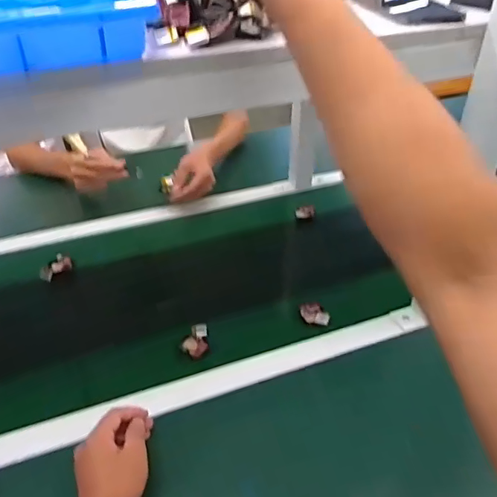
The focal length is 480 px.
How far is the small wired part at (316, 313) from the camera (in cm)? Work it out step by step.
Edge pixels: (300, 315), (329, 315)
Real size: about 4.6 cm
Size in the image = 329 - 300 = 29 px
Distance from the camera = focal length * real size / size in the image = 480 * 4.6 / 29 = 76.1 cm
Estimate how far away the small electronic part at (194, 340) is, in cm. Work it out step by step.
Edge pixels: (195, 324), (194, 359)
Real size: about 5.0 cm
Size in the image = sqrt((195 - 194)^2 + (359 - 324)^2) = 35 px
Distance from the camera = focal length * real size / size in the image = 480 * 5.0 / 35 = 68.6 cm
